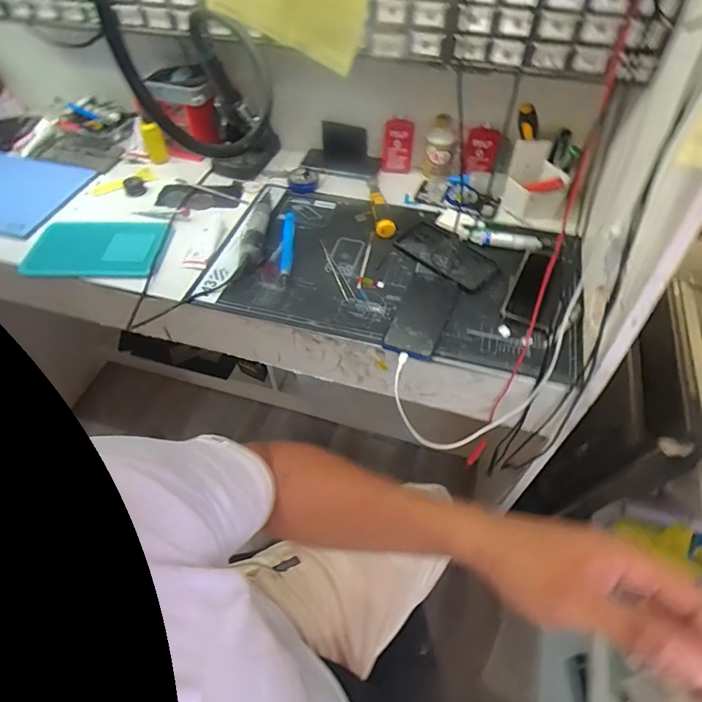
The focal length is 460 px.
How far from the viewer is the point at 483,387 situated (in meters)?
0.646

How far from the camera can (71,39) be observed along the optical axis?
773 millimetres

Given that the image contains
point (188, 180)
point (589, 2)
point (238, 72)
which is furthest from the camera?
point (188, 180)

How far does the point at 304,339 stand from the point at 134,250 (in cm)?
30.9

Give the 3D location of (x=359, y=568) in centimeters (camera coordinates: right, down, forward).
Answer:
(1.2, 29.6, 62.0)

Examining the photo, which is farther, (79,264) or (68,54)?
(68,54)

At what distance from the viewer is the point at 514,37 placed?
0.633m

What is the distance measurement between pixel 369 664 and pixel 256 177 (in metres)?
0.811

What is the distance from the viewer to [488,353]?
0.639 meters

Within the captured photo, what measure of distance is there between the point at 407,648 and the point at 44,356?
117.9 cm

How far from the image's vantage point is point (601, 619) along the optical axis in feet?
0.838

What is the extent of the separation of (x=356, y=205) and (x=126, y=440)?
645 mm

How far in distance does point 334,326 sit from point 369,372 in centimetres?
8.9

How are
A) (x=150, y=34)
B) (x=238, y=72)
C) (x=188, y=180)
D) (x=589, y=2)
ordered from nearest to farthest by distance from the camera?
(x=589, y=2)
(x=150, y=34)
(x=238, y=72)
(x=188, y=180)

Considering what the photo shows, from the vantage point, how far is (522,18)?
62.1cm

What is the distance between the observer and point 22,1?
65.0cm

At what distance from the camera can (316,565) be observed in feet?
1.988

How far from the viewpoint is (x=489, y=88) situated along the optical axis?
768 mm

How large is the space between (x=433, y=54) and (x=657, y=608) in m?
0.707

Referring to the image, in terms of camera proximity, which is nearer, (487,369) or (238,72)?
(487,369)

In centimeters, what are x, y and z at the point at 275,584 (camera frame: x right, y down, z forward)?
(-9.2, 28.7, 56.0)

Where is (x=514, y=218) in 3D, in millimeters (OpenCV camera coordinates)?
(296, -241, 828)

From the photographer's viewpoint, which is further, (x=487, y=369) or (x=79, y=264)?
(x=79, y=264)
